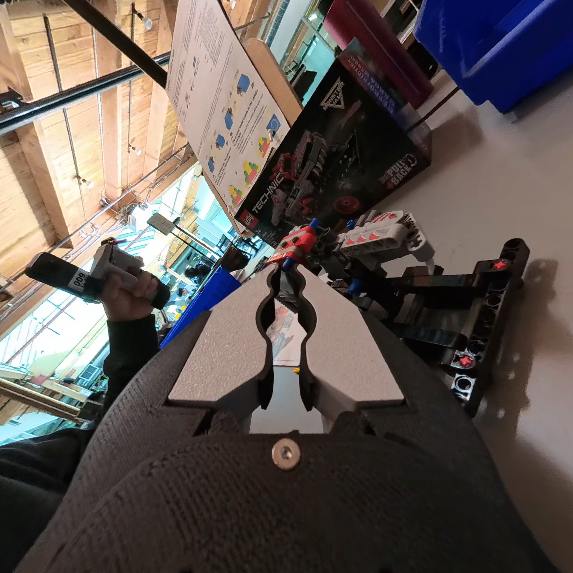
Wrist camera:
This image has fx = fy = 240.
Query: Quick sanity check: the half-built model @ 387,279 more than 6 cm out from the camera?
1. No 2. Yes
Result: 2. Yes
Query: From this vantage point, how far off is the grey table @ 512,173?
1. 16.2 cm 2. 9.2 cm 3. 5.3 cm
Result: 1. 16.2 cm
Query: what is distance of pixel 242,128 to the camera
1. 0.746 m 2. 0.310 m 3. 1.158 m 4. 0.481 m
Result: 4. 0.481 m
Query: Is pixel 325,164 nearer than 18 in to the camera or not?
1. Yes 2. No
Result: 1. Yes
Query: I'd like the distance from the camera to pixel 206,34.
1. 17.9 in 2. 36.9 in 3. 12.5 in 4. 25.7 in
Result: 1. 17.9 in
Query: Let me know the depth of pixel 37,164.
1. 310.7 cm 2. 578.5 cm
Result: 1. 310.7 cm
